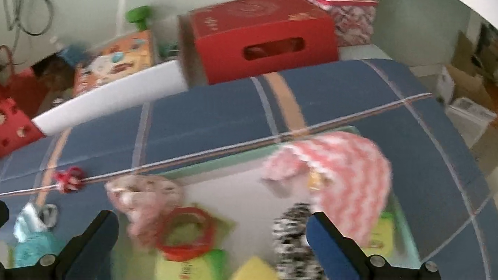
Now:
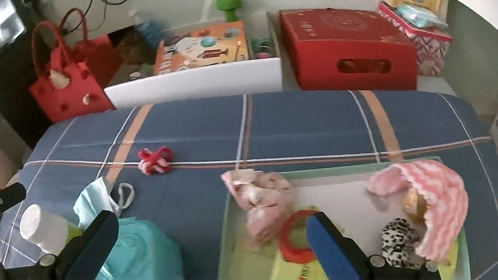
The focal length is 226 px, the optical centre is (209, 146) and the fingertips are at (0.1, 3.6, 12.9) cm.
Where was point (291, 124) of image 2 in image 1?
[186, 123]
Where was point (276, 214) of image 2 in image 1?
[152, 215]
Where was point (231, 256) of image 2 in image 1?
[127, 258]
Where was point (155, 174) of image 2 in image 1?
[71, 192]
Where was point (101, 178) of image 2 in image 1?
[31, 203]
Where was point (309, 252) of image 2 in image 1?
[188, 250]
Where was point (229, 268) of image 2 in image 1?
[127, 271]
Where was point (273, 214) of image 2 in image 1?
[148, 215]
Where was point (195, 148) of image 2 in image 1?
[102, 163]
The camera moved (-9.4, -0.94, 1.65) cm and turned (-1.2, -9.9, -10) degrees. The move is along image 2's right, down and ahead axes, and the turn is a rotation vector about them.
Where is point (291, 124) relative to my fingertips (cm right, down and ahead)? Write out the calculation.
Match in image 1: (186, 123)
Lens distortion: too large to triangulate
Estimated depth: about 32.5 cm
Right of the camera: about 12.4 cm
Down from the camera: about -3.3 cm
Offset = (right, down, depth) - fingertips = (12.4, -3.3, 32.5) - (0.1, 3.6, 12.9) = (12.3, -6.9, 19.6) cm
Between the fingers? no
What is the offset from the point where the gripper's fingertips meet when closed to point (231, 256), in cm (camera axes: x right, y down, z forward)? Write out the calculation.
Match in image 1: (127, 258)
Lens distortion: too large to triangulate
Estimated depth: about 21.9 cm
Right of the camera: about 2.2 cm
Down from the camera: about 11.6 cm
Offset = (right, down, depth) - fingertips = (2.2, 11.6, 21.9) - (0.1, 3.6, 12.9) = (2.1, 8.0, 9.0) cm
Between the fingers? no
